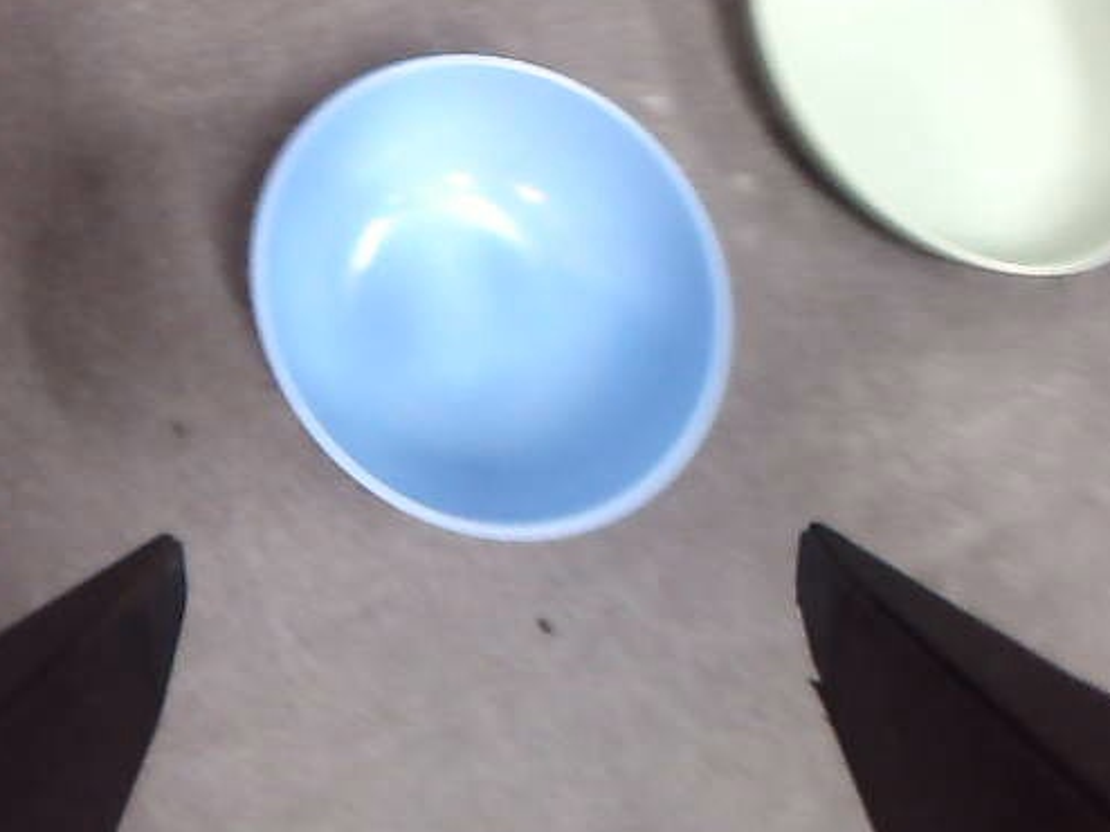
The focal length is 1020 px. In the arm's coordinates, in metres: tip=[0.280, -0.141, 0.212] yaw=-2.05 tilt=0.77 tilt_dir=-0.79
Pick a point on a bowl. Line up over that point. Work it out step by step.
Bowl: pixel (493, 295)
Going straight down, the gripper lands at: (317, 645)
Offset right in the image ≈ 0.047 m
Offset up in the image ≈ 0.107 m
Image right, in the arm's axes = (cos(yaw), sin(yaw)) = (cos(-2.05), sin(-2.05)) = (-0.461, -0.887)
Image up, in the arm's axes = (-sin(yaw), cos(yaw)) = (0.887, -0.461)
Move = offset right · image right + offset up · image up = 0.047 · (-0.461, -0.887) + 0.107 · (0.887, -0.461) = (0.073, -0.091) m
Target = tip + move = (0.280, -0.141) + (0.073, -0.091) = (0.353, -0.232) m
Length of the move = √(0.073² + (-0.091)²) = 0.117 m
Lined up before moving (within 0.02 m)? 0.117 ≥ 0.02, so no
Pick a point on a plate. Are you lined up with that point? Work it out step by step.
Plate: pixel (967, 39)
Going straight down, the gripper lands at: (317, 645)
Offset right in the image ≈ 0.253 m
Offset up in the image ≈ 0.243 m
Image right, in the arm's axes = (cos(yaw), sin(yaw)) = (cos(-2.05), sin(-2.05)) = (-0.461, -0.887)
Image up, in the arm's axes = (-sin(yaw), cos(yaw)) = (0.887, -0.461)
Move = offset right · image right + offset up · image up = 0.253 · (-0.461, -0.887) + 0.243 · (0.887, -0.461) = (0.099, -0.336) m
Target = tip + move = (0.280, -0.141) + (0.099, -0.336) = (0.379, -0.477) m
Length of the move = √(0.099² + (-0.336)²) = 0.350 m
Lined up (within 0.02 m)? 0.350 ≥ 0.02, so no
